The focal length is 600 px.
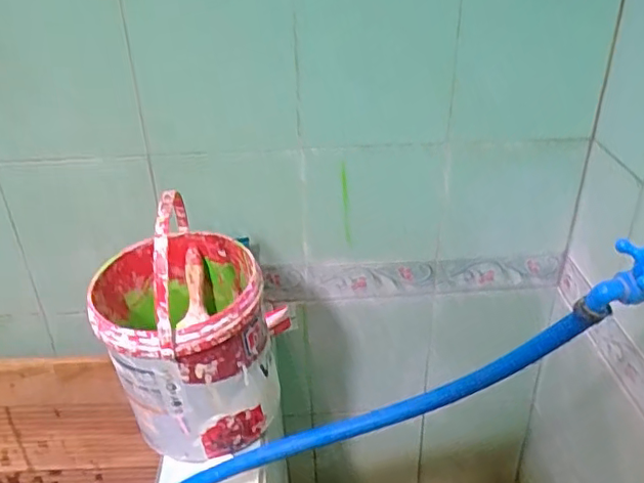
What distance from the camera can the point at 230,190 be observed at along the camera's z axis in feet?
3.595

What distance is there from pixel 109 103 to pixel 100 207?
0.544 metres

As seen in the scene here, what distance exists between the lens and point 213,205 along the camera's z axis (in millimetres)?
1141

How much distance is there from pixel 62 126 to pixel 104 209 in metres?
0.372

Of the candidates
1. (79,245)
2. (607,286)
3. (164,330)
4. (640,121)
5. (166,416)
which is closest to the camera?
(607,286)

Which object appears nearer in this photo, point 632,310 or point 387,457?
point 632,310

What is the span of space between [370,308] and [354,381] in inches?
8.21

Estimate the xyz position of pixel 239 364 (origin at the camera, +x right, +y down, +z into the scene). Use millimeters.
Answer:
(-88, 130, 632)

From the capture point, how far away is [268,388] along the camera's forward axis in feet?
2.262

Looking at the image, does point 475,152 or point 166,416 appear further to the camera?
point 475,152

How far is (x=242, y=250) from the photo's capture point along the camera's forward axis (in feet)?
2.334

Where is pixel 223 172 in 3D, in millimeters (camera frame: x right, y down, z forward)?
(-167, -118, 1018)

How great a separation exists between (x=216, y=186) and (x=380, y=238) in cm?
31.1

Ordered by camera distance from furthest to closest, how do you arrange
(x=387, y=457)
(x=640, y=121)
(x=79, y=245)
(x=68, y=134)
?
(x=79, y=245), (x=387, y=457), (x=68, y=134), (x=640, y=121)

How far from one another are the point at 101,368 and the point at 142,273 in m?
0.276

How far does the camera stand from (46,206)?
1.265m

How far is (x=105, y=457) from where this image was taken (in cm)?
101.5

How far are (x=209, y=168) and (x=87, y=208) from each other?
400mm

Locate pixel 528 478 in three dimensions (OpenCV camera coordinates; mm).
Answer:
(427, 489, 1224)

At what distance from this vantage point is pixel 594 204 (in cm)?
91.6

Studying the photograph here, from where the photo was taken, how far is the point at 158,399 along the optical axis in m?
0.633

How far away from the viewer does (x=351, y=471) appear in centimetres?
119.7

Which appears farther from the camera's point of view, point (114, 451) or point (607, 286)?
point (114, 451)
